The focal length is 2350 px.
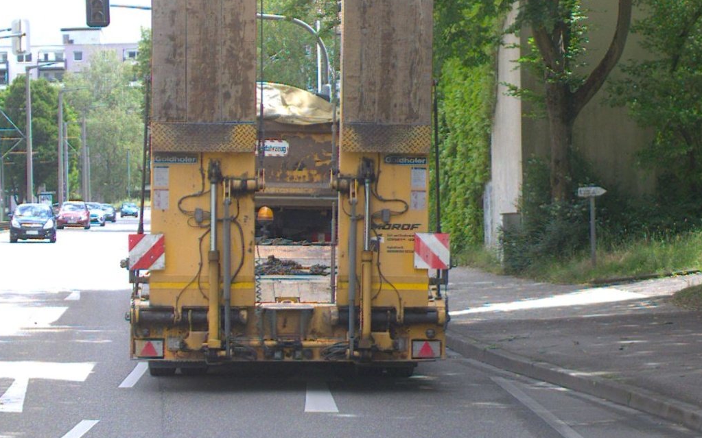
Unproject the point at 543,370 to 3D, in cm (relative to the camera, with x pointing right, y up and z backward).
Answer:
(171, -134, -2097)

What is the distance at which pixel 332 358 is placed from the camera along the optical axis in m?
18.4

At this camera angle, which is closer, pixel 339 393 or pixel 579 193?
pixel 339 393

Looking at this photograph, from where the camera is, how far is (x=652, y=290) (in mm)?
32904

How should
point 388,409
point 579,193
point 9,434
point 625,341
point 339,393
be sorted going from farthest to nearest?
1. point 579,193
2. point 625,341
3. point 339,393
4. point 388,409
5. point 9,434

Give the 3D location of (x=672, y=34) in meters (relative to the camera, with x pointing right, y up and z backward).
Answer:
(5.53, 3.16, -40.68)

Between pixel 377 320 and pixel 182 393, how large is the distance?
1.91m

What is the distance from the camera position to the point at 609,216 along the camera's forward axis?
1575 inches

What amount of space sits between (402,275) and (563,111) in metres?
23.5

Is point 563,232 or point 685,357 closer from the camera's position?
point 685,357

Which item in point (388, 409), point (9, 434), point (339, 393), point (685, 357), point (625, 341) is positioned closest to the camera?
point (9, 434)

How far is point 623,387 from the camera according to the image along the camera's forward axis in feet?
61.4

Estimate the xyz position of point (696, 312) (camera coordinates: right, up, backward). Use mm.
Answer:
(4181, -1127, -28561)

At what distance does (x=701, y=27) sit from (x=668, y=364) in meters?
19.7

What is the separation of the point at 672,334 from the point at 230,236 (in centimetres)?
772

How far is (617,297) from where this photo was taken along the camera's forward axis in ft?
106

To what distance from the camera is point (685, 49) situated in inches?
1608

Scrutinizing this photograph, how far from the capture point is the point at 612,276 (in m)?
36.0

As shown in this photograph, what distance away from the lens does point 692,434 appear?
1618cm

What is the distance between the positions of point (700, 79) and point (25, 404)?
2281cm

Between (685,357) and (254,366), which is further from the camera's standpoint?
(685,357)

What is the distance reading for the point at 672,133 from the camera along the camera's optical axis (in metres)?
41.7

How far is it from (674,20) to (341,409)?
985 inches
